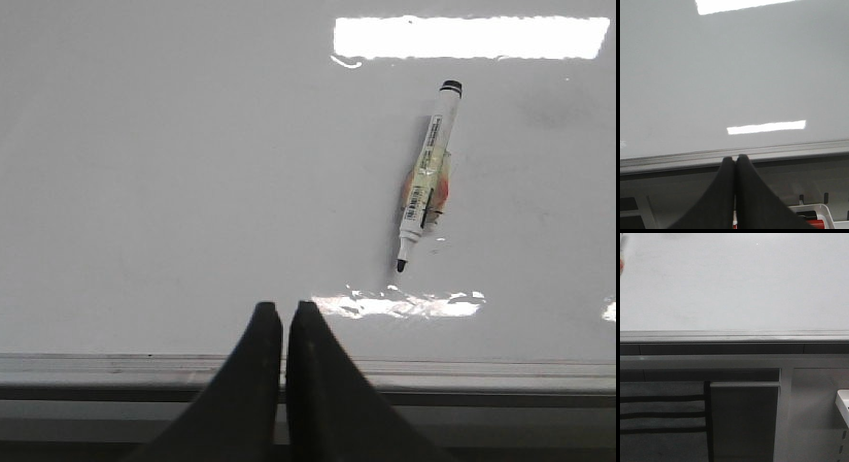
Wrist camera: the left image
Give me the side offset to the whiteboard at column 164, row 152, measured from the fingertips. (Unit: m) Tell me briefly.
0.083m left, more or less.
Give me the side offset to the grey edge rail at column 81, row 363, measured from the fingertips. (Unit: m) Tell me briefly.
0.124m left, more or less.
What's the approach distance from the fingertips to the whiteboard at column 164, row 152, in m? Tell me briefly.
0.251m forward.
